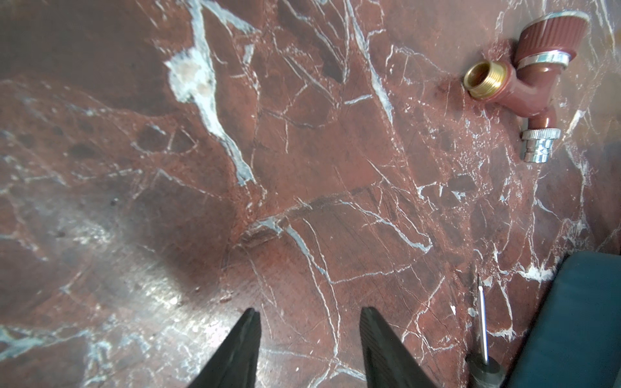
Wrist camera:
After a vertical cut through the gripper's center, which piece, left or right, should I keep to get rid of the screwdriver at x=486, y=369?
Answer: left
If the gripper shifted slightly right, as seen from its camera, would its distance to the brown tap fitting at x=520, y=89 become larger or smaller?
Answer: smaller
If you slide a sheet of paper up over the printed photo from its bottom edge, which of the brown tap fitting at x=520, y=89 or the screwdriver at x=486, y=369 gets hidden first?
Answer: the screwdriver
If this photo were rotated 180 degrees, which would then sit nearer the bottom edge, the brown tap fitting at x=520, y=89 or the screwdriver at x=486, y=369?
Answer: the brown tap fitting
